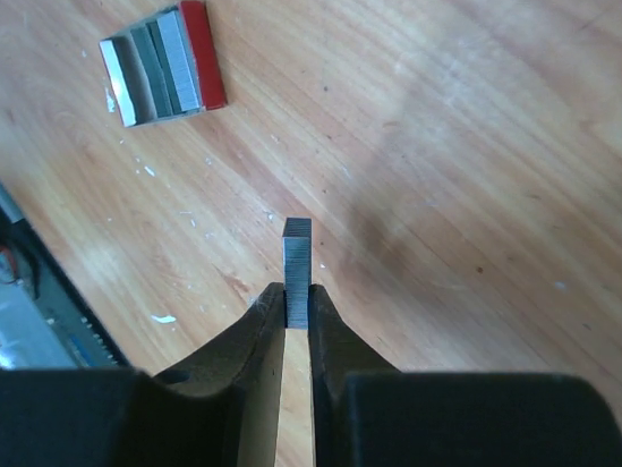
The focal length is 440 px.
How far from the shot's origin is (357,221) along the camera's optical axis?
0.147m

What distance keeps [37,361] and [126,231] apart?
1.760 ft

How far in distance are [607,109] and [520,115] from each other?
17 millimetres

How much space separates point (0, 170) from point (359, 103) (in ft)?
1.396

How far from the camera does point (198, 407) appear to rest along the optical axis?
0.143 ft

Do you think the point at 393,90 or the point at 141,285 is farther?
the point at 141,285

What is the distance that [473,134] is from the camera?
111 millimetres

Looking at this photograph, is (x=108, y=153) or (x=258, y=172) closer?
(x=258, y=172)

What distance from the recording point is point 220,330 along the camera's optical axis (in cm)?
24.1

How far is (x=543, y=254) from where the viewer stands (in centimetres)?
11.0

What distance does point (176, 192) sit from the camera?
0.717ft

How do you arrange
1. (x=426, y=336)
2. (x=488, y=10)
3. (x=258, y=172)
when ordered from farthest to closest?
(x=258, y=172), (x=426, y=336), (x=488, y=10)

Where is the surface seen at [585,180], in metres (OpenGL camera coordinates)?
(0.062, 0.012, -0.098)

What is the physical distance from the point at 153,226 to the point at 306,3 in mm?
161

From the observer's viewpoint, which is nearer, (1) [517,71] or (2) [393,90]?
(1) [517,71]

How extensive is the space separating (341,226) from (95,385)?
123 mm

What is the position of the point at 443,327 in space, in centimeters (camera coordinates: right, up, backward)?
(4.2, -3.0, -13.9)

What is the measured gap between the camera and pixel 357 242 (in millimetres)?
151

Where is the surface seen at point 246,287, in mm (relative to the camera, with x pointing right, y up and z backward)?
(-30, -25, -207)

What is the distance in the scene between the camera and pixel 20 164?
37.3 centimetres

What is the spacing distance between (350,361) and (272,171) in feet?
0.322

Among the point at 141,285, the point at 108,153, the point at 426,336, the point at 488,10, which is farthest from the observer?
the point at 141,285

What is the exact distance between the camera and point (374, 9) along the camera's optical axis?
0.116m
